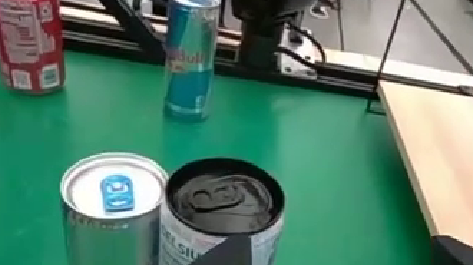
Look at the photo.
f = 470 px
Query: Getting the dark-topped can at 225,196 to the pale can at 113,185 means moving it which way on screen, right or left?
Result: left
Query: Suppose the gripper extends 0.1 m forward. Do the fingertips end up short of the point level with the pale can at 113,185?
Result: yep
